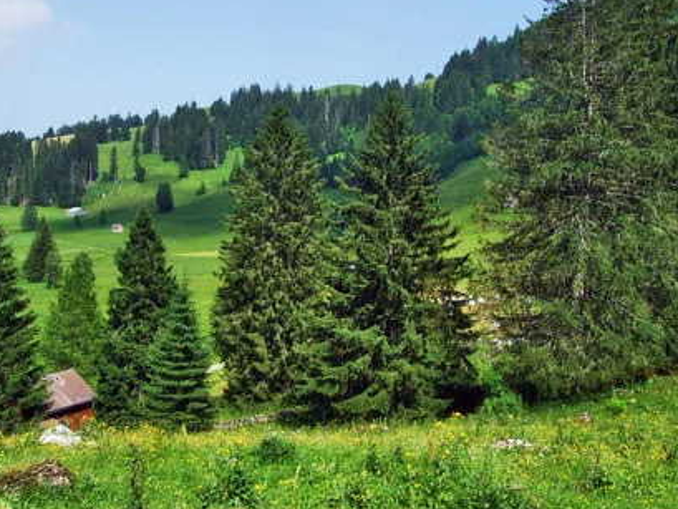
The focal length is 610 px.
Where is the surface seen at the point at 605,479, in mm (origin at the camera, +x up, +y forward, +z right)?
(-4189, 11885, 4984)

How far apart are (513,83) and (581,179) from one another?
4.99m

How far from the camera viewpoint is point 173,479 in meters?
13.0

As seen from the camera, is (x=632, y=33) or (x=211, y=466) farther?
(x=632, y=33)

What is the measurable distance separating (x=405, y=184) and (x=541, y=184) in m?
6.42

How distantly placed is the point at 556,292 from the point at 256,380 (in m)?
21.4

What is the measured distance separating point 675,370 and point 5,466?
83.3 ft

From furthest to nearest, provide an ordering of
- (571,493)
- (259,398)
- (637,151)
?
(259,398), (637,151), (571,493)

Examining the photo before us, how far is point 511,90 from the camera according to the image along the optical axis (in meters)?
23.6

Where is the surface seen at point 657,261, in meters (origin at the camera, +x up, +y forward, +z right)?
(-0.20, 21.97, 11.27)

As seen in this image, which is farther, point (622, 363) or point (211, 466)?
point (622, 363)

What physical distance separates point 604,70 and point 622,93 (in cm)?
107

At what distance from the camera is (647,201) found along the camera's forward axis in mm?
21427

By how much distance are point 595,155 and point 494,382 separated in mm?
9462

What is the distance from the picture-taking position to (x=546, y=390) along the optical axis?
911 inches

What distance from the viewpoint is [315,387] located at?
27040 mm

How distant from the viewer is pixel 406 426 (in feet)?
75.3

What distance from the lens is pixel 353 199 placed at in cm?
2767

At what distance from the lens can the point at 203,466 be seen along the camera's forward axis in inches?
533

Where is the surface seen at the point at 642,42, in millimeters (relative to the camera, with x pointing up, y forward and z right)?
(8248, 23425, 11777)

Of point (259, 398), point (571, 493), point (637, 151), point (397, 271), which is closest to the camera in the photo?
point (571, 493)

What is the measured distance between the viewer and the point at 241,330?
38.2m

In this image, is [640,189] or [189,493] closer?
[189,493]
